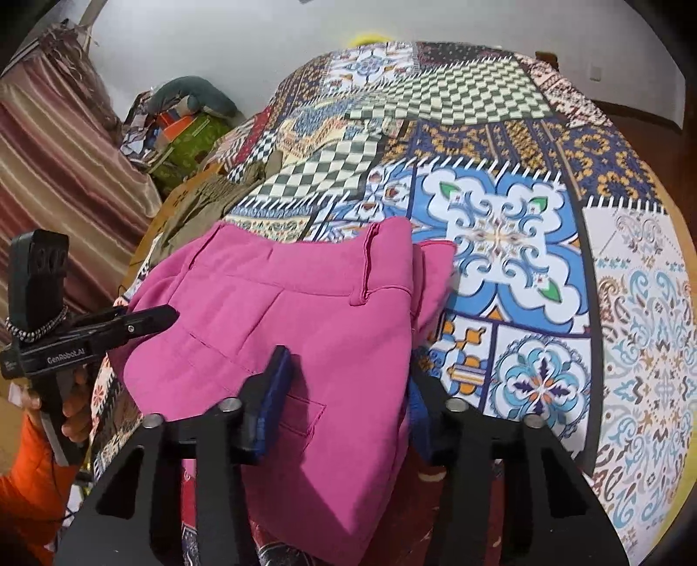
**Depth estimate for the surface at (411, 285), please.
a) 18 centimetres b) 12 centimetres c) 8 centimetres d) 5 centimetres**
b)

**Which is the more faraway one, the surface at (308, 469) or the surface at (213, 107)?
a) the surface at (308, 469) b) the surface at (213, 107)**
b)

**What's the camera's distance to the surface at (369, 78)?
a) 20 centimetres b) 10 centimetres c) 41 centimetres d) 5 centimetres**
c)

**Which one is more distant from the lens: the surface at (116, 229) or the surface at (177, 325)?
a) the surface at (116, 229) b) the surface at (177, 325)**
a)

**Straight-line distance, the surface at (308, 469) to the surface at (229, 100)?
a) 393 centimetres b) 1867 centimetres c) 181 centimetres d) 857 centimetres**
c)

**What is the distance between the camera and the surface at (229, 100)?
a) 124 centimetres b) 267 centimetres c) 58 centimetres**
a)

